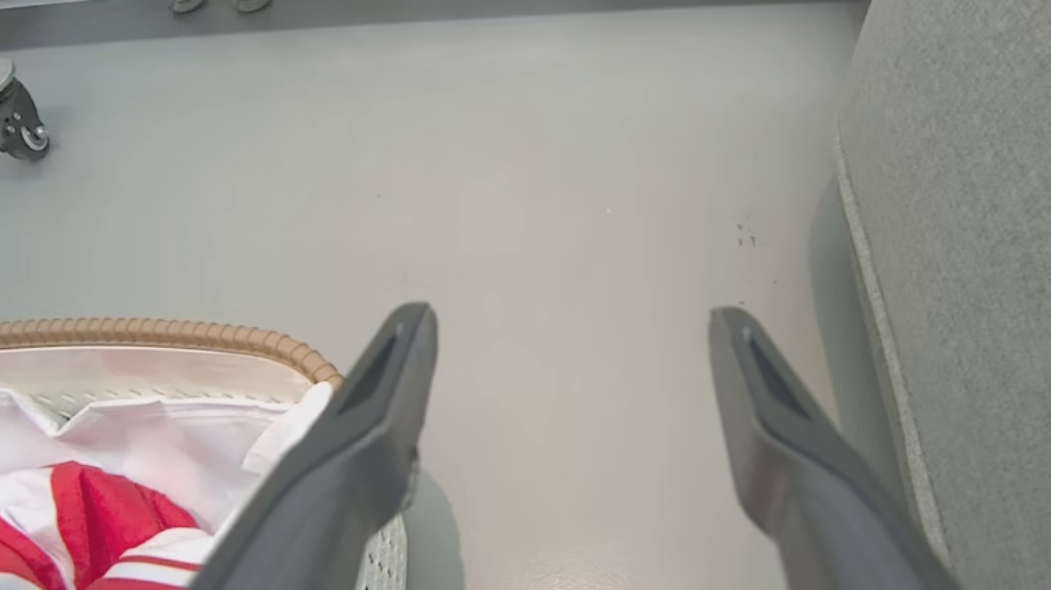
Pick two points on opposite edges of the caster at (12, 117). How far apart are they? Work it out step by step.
Physical size ≈ 6.4 cm
Opposite edges: (9, 154), (16, 79)
Size in pixels = √((16 - 9)² + (154 - 79)²) = 75 px
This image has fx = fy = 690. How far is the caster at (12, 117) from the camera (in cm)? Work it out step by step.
Distance = focal length · physical size / size in pixels = 690 · 6.4 / 75 = 58.9 cm
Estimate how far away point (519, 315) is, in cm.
45.7
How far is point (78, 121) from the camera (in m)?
0.61
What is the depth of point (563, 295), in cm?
46.2
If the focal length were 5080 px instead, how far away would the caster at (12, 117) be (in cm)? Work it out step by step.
Distance = focal length · physical size / size in pixels = 5080 · 6.4 / 75 = 433.5 cm
